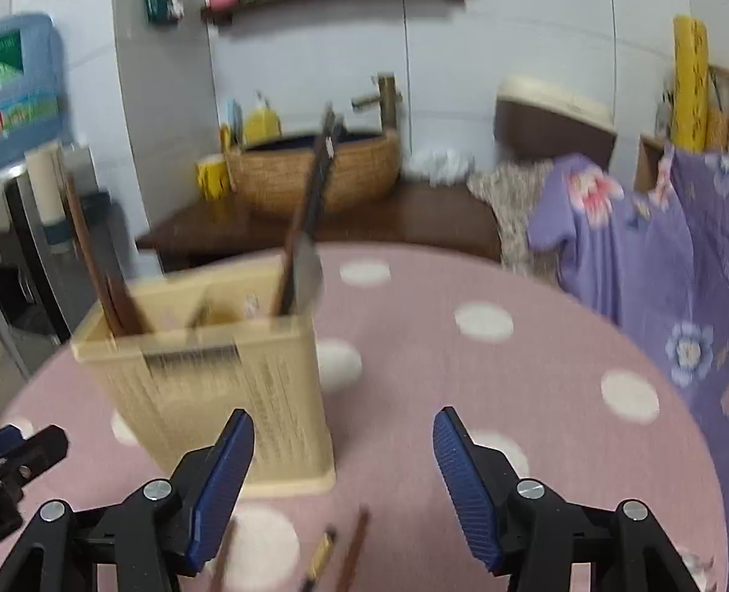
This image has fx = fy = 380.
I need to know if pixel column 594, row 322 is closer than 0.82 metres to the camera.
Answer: yes
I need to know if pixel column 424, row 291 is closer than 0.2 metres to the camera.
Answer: no
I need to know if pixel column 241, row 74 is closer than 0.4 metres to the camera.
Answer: no
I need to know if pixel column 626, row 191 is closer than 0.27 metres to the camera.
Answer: no
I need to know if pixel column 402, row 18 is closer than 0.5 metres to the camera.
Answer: no
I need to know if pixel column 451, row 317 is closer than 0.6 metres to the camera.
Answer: yes
